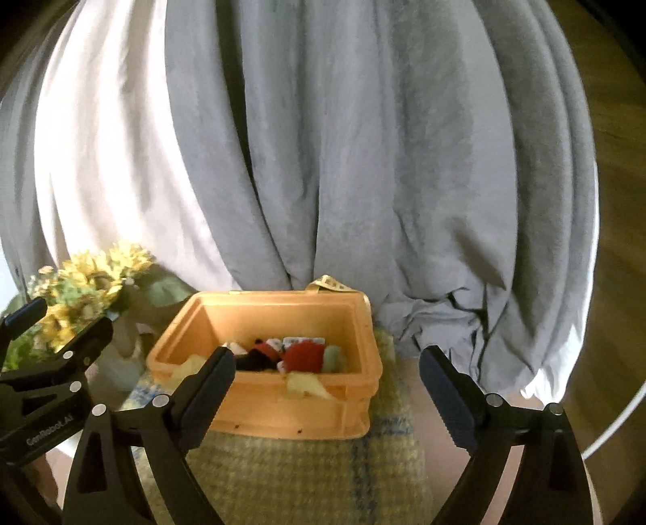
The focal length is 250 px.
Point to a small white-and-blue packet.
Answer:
(317,340)

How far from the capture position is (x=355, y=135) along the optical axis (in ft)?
0.900

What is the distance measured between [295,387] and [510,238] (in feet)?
1.079

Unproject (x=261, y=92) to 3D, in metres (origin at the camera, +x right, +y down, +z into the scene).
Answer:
(-0.086, -0.246, 0.256)

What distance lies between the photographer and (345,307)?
0.399m

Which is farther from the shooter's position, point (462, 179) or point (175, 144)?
point (175, 144)

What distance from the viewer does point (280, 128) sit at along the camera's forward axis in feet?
0.948

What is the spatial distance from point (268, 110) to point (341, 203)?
6.53 inches

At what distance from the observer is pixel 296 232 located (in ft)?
1.230

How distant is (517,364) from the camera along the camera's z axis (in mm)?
303

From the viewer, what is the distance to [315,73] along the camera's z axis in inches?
10.02

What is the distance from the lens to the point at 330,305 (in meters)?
0.398

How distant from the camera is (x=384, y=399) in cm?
36.4

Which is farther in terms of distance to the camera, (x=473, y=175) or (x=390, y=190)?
(x=390, y=190)

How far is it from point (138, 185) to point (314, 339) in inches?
16.29

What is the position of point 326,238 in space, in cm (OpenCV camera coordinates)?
(0.0, -5.8, 36.1)

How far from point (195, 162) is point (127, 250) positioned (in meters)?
0.195

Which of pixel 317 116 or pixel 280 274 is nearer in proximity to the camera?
pixel 317 116

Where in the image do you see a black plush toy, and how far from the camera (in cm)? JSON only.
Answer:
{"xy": [254, 358], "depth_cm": 36.5}
